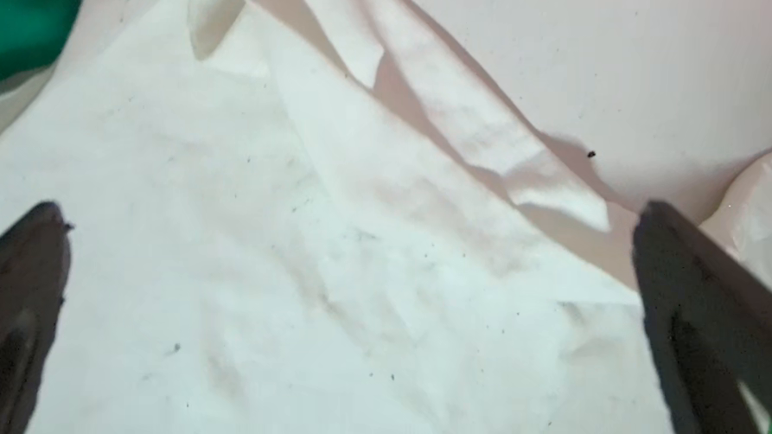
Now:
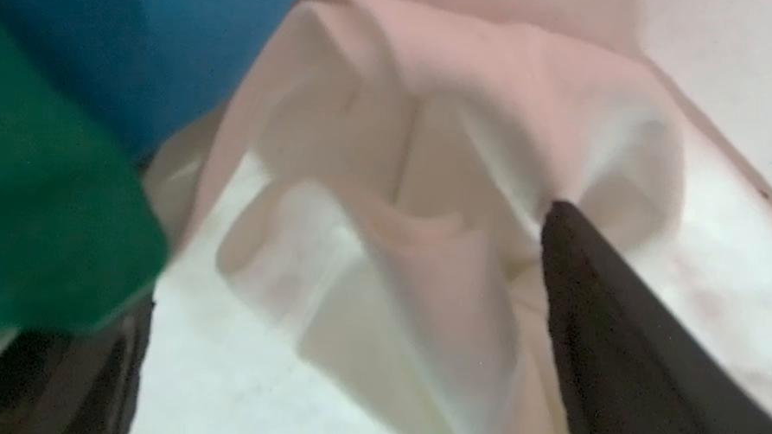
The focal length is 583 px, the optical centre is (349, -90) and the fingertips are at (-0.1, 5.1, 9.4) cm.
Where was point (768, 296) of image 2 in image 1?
[408, 52]
